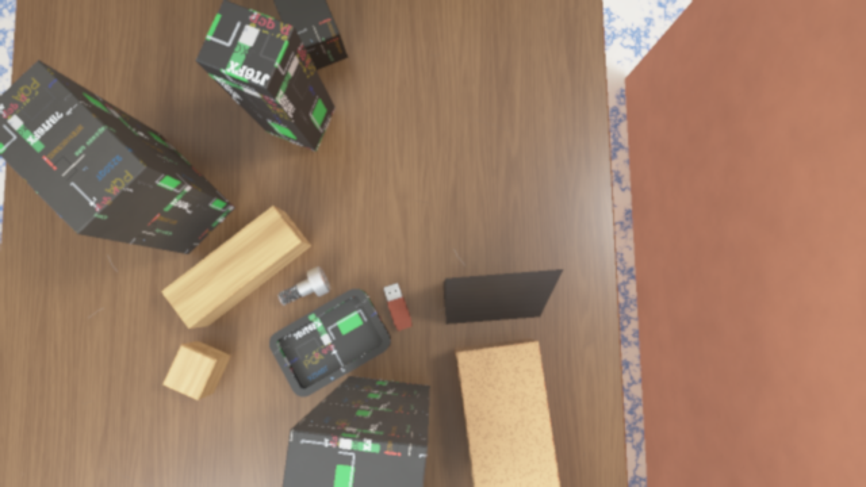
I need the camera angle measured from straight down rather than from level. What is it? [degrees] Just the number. 6
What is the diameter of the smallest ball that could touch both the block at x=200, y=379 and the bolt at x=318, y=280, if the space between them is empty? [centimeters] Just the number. 6
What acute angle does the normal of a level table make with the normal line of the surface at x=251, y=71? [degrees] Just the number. 0
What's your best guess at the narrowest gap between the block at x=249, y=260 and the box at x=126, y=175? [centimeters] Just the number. 2
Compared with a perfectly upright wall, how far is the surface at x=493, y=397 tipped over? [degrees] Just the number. 90
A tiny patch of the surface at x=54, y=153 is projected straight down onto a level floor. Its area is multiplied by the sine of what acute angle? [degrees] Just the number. 90
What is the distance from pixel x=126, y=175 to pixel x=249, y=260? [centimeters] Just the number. 12
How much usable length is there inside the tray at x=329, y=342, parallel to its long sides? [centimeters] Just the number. 8
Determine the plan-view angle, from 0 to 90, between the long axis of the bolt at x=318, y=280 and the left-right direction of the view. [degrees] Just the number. 26
